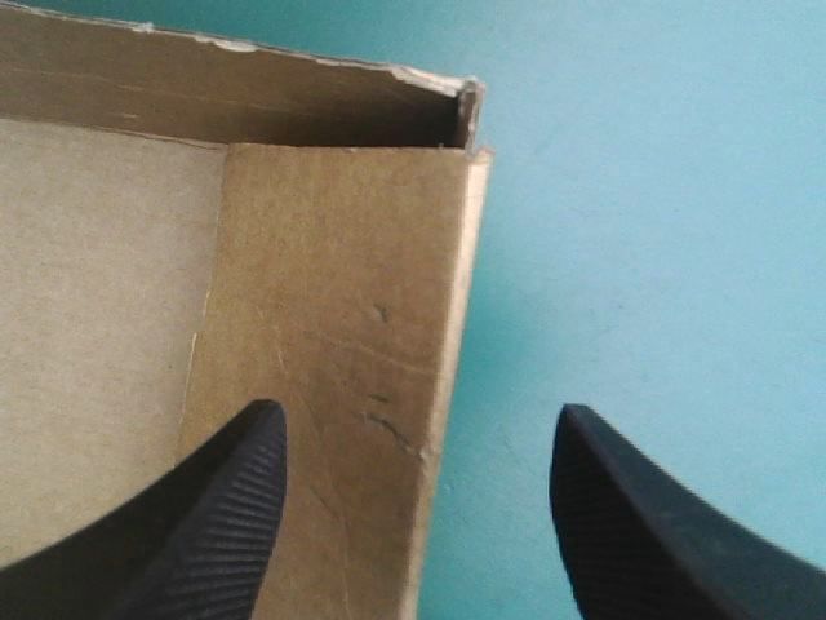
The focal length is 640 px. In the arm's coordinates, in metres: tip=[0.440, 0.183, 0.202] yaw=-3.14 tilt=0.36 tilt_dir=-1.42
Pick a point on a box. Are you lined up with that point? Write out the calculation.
Box: pixel (239, 220)
Where the gripper would land: (431, 365)
Gap right in the picture ~ -0.063 m
Gap up in the picture ~ 0.050 m
Picture right, in the arm's axes = (cos(yaw), sin(yaw)) = (cos(-3.14), sin(-3.14)) = (-1.000, -0.002)
Picture up, in the arm's axes = (-sin(yaw), cos(yaw)) = (0.002, -1.000)
Move = gap right * picture right + gap up * picture up = -0.063 * (-1.000, -0.002) + 0.050 * (0.002, -1.000) = (0.063, -0.050) m
New position = tip + move = (0.440, 0.183) + (0.063, -0.050) = (0.503, 0.133) m
Distance to move = sqrt(0.063**2 + (-0.050)**2) = 0.080 m
Lined up (within 0.02 m)? 0.080 >= 0.02, so no
